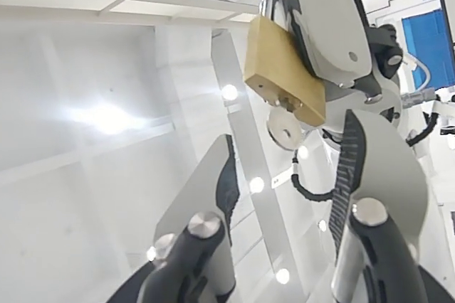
Taking its longest dimension, the padlock seen at (282, 70) measures about 2 inches.
In this image, the depth of the padlock seen at (282, 70) is roughly 5 inches.
